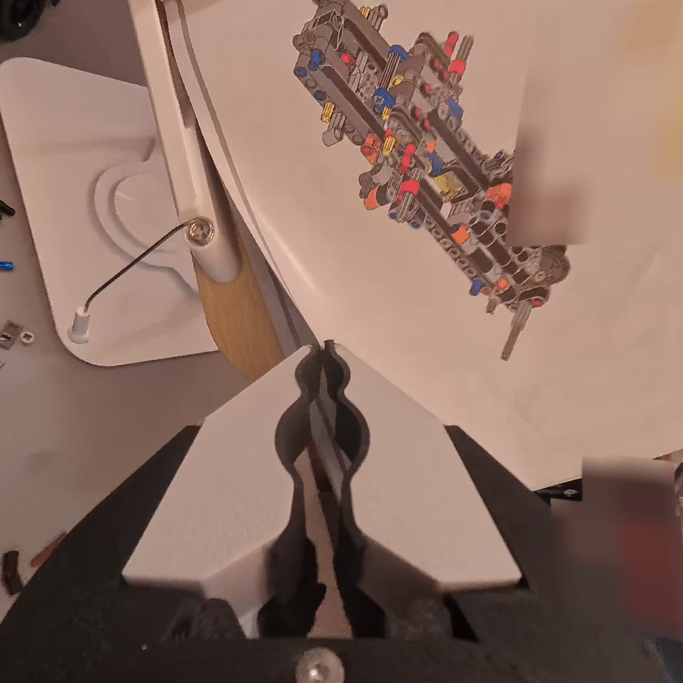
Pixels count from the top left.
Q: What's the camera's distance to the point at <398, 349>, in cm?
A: 16.6
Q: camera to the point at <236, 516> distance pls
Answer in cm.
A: 6.9
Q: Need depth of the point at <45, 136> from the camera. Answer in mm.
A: 305
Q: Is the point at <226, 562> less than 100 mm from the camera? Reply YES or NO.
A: YES.
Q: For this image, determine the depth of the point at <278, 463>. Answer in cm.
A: 8.1
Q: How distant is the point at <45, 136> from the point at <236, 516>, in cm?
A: 35.0
